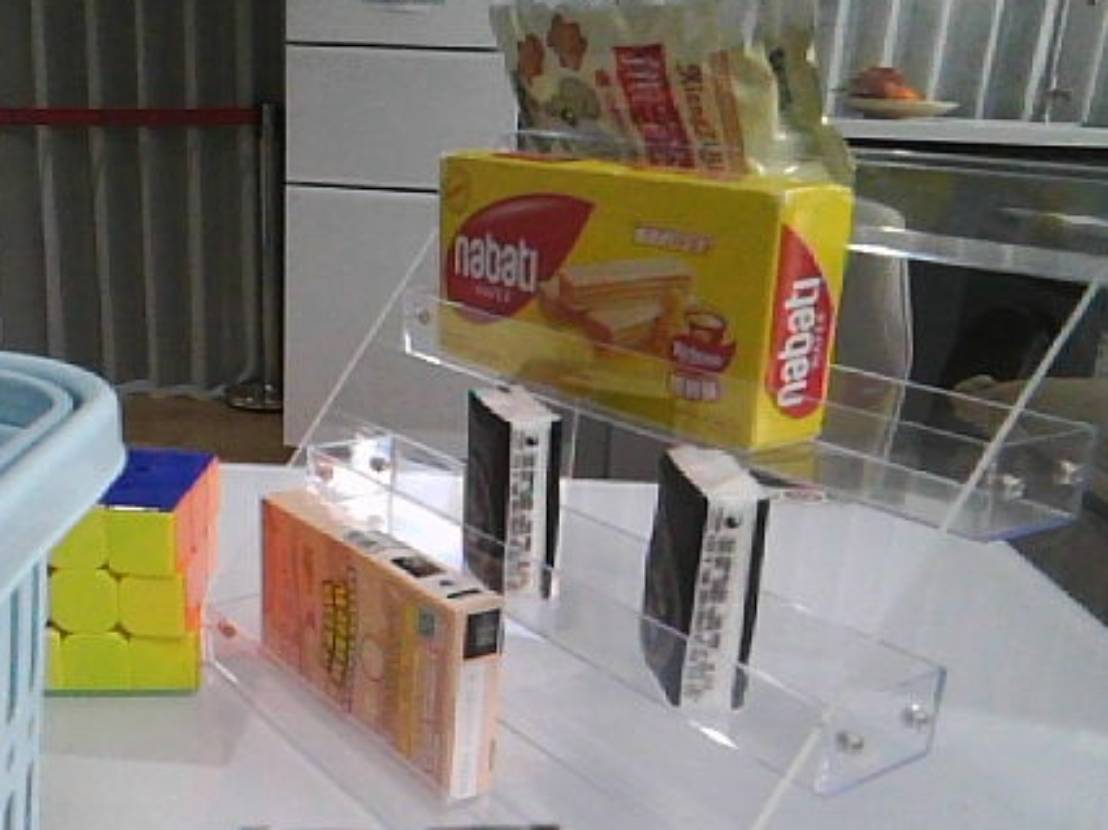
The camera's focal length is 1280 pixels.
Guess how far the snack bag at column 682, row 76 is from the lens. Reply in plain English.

The snack bag at column 682, row 76 appears at a camera distance of 48.7 centimeters.

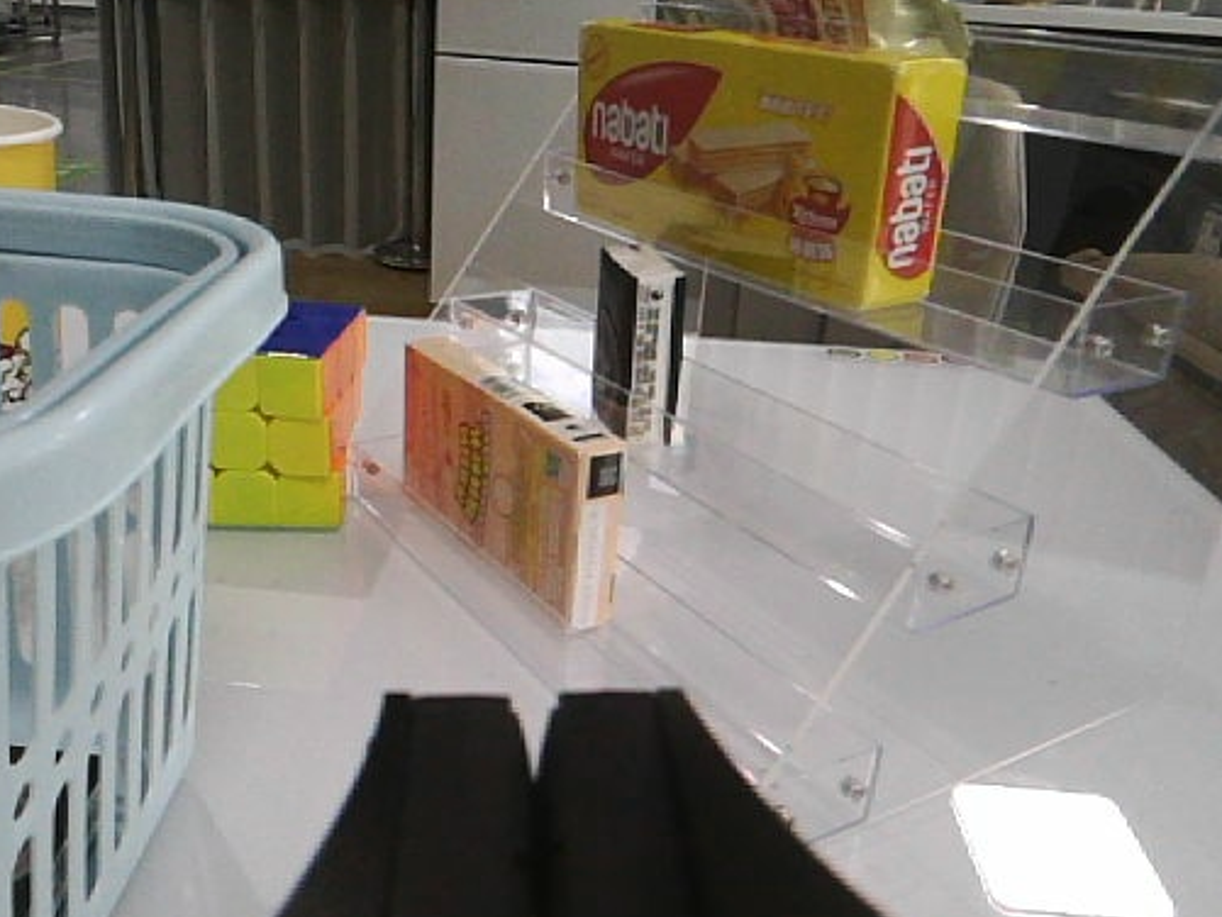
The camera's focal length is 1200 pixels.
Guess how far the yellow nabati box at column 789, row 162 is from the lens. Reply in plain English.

The yellow nabati box at column 789, row 162 appears at a camera distance of 47.2 centimeters.

